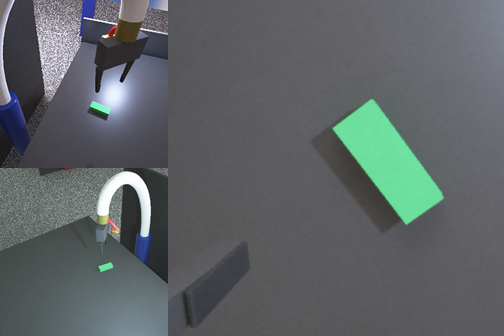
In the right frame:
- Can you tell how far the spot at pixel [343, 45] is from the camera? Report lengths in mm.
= 242
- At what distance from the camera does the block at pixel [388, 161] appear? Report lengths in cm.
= 23
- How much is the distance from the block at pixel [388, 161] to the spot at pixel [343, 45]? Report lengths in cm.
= 8
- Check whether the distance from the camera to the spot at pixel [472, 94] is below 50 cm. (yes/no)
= Yes
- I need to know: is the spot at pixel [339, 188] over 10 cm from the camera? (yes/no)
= Yes
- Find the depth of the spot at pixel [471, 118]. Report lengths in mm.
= 237
